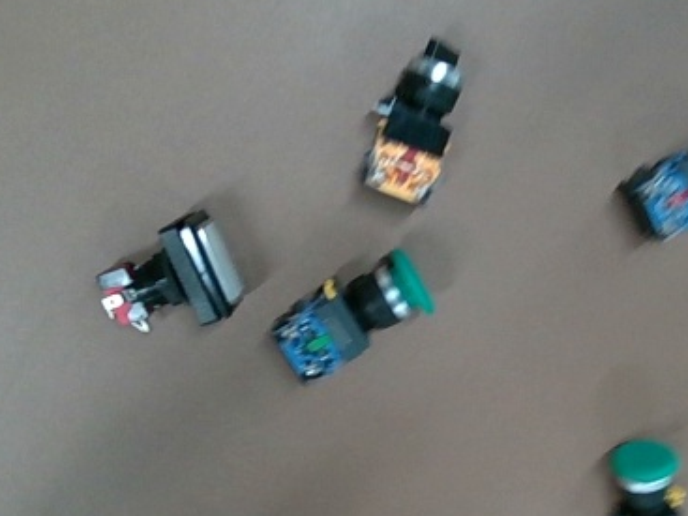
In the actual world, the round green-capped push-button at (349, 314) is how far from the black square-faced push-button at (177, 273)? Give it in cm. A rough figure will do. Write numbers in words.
Eight centimetres.
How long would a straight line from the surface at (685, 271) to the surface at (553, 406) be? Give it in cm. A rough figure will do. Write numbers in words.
Eleven centimetres.
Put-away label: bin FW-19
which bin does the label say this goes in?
It goes in bin FW-19.
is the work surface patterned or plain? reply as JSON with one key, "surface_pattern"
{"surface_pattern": "plain"}
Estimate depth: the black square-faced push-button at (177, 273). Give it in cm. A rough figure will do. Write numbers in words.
Thirty-five centimetres.
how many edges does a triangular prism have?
nine edges
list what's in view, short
two green-capped push-buttons, a black and orange switch, a black and silver switch with a red and white end, a partly visible blue block
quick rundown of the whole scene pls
Five electrical control parts are scattered on a flat grey-brown surface, seen from above. Three are fully in view, and two are cut off along the right side. None of them are touching each other.
